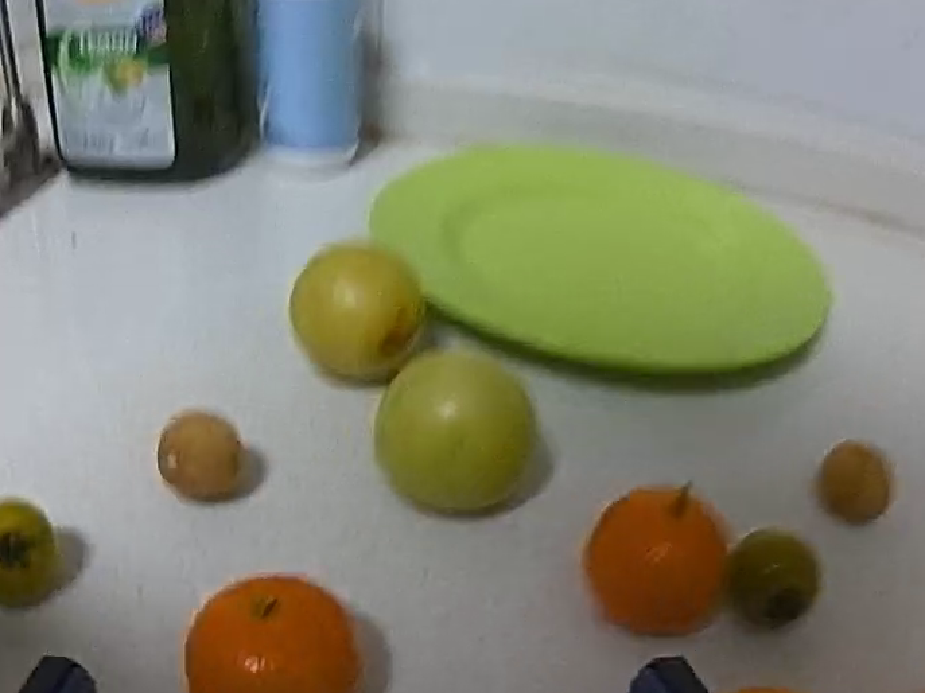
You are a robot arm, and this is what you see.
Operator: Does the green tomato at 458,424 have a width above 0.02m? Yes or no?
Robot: Yes.
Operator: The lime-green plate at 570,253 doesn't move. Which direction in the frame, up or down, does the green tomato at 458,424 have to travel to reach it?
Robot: up
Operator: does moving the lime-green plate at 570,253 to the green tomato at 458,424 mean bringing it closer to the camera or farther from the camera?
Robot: closer
